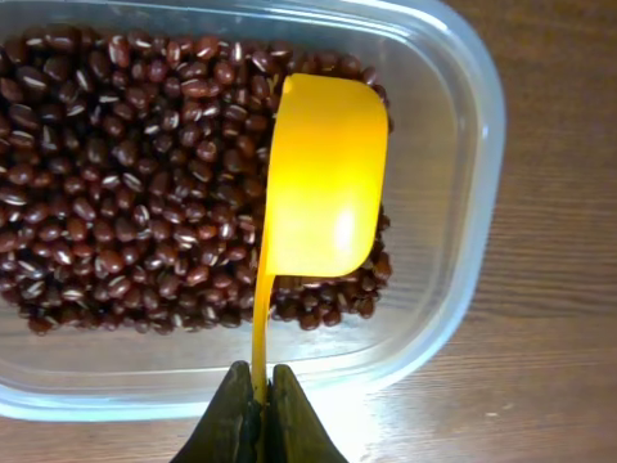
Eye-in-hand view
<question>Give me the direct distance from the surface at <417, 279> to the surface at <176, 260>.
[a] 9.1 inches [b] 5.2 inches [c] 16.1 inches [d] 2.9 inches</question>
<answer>[b] 5.2 inches</answer>
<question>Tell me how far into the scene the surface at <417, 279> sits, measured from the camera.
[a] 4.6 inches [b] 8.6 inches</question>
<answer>[b] 8.6 inches</answer>
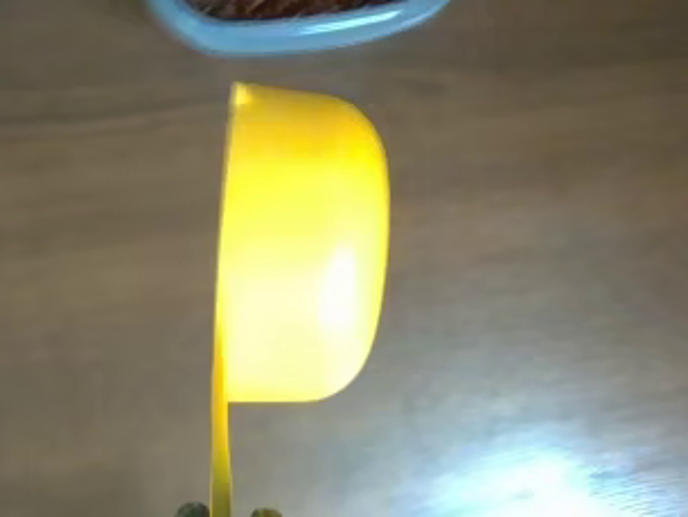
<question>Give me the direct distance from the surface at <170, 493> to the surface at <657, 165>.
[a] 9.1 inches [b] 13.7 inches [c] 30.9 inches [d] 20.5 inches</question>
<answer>[b] 13.7 inches</answer>
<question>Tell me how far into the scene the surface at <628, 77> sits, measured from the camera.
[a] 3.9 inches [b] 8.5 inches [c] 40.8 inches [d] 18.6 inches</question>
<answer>[d] 18.6 inches</answer>
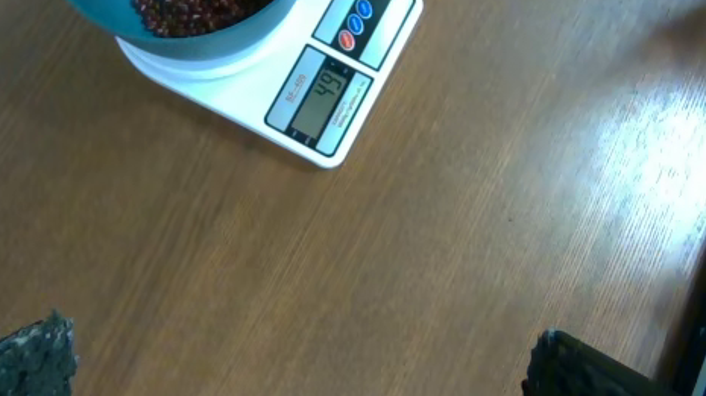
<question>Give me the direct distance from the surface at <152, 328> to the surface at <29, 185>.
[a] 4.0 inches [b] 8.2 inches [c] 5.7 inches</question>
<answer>[c] 5.7 inches</answer>
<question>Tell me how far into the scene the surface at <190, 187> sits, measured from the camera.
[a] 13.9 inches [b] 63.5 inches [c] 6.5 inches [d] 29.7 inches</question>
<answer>[a] 13.9 inches</answer>
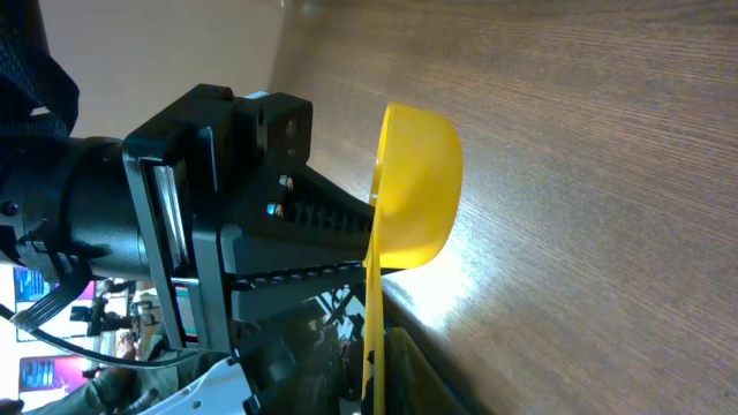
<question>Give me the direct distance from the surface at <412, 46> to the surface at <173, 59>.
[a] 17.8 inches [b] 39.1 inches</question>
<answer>[a] 17.8 inches</answer>
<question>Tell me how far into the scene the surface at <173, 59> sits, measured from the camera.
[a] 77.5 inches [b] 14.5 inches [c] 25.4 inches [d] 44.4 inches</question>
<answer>[c] 25.4 inches</answer>
